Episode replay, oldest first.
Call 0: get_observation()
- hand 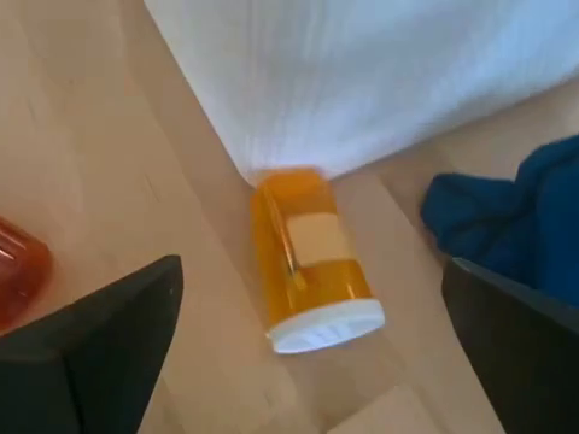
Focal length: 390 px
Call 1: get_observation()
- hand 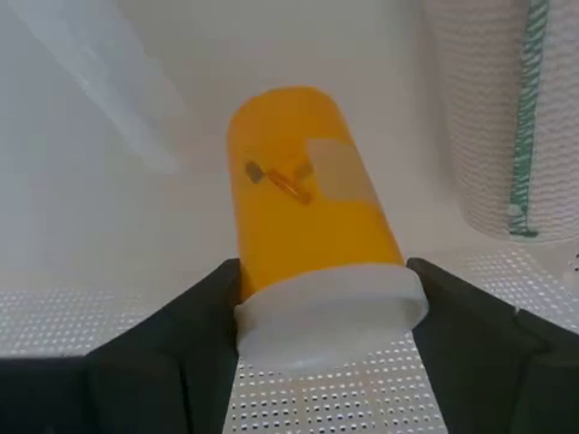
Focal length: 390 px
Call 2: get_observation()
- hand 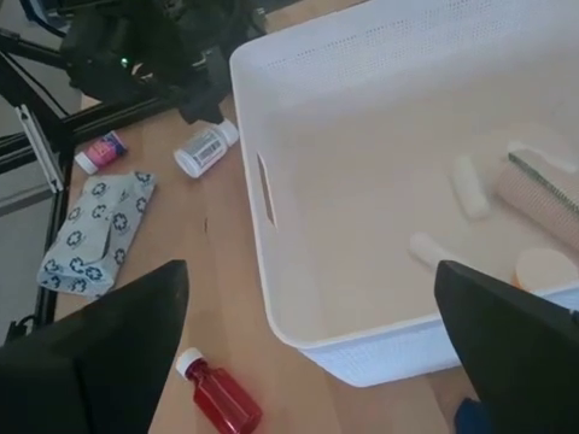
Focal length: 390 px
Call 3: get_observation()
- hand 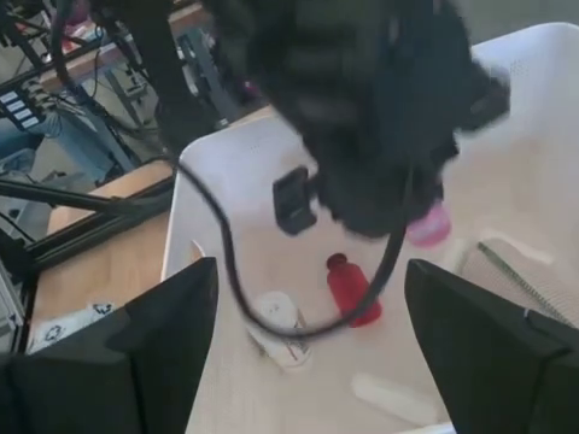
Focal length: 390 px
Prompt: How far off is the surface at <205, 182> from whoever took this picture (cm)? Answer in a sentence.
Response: The surface at <205, 182> lies at roughly 40.1cm from the camera.

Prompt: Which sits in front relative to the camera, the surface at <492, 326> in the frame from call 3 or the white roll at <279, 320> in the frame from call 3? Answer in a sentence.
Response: Of the surface at <492, 326> in the frame from call 3 and the white roll at <279, 320> in the frame from call 3, the one in front from the camera's view is the surface at <492, 326> in the frame from call 3.

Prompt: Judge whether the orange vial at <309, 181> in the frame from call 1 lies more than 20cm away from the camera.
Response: Nope

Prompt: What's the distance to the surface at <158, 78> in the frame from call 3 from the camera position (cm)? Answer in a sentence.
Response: The surface at <158, 78> in the frame from call 3 sits 49.5cm from the camera.

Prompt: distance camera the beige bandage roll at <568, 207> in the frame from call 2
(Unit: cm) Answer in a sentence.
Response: The distance between the lens and the beige bandage roll at <568, 207> in the frame from call 2 is 39.0cm.

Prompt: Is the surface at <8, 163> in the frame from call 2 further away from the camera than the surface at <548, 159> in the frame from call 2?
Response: Yep

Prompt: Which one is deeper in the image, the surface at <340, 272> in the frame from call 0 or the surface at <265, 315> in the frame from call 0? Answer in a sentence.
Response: As for the surface at <265, 315> in the frame from call 0 and the surface at <340, 272> in the frame from call 0, the farther away is the surface at <265, 315> in the frame from call 0.

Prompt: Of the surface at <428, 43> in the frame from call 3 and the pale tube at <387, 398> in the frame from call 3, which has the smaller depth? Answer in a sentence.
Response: Of the pale tube at <387, 398> in the frame from call 3 and the surface at <428, 43> in the frame from call 3, the one nearer the lens is the surface at <428, 43> in the frame from call 3.

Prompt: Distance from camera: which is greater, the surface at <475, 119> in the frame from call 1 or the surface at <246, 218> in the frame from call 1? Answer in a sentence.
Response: Of the surface at <475, 119> in the frame from call 1 and the surface at <246, 218> in the frame from call 1, the camera is farther from the surface at <475, 119> in the frame from call 1.

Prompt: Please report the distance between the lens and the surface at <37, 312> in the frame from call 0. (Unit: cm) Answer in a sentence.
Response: Measured from the camera, the surface at <37, 312> in the frame from call 0 is 15.6cm away.

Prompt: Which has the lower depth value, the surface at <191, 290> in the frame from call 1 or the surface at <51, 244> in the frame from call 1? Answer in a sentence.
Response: Of the surface at <191, 290> in the frame from call 1 and the surface at <51, 244> in the frame from call 1, the one in front from the camera's view is the surface at <191, 290> in the frame from call 1.

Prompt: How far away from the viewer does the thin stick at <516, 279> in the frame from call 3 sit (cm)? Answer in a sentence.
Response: By my estimate, the thin stick at <516, 279> in the frame from call 3 is 39.5cm from the camera.

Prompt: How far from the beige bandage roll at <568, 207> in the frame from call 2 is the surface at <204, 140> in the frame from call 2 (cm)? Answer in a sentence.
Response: A string stretched from the surface at <204, 140> in the frame from call 2 to the beige bandage roll at <568, 207> in the frame from call 2 would measure 45.9cm.

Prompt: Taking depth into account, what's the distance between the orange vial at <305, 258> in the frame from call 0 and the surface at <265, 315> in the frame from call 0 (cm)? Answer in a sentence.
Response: Taking depth into account, the orange vial at <305, 258> in the frame from call 0 and the surface at <265, 315> in the frame from call 0 are 3.9cm apart.

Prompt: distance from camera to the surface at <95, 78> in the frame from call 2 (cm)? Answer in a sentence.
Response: The distance between the lens and the surface at <95, 78> in the frame from call 2 is 37.6cm.

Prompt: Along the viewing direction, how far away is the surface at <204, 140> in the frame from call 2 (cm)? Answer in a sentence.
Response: The camera sees the surface at <204, 140> in the frame from call 2 at a depth of 57.8cm.

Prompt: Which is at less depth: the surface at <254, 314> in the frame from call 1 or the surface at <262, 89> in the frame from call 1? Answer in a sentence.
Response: In the comparison between the surface at <254, 314> in the frame from call 1 and the surface at <262, 89> in the frame from call 1, the closer to the camera is the surface at <254, 314> in the frame from call 1.

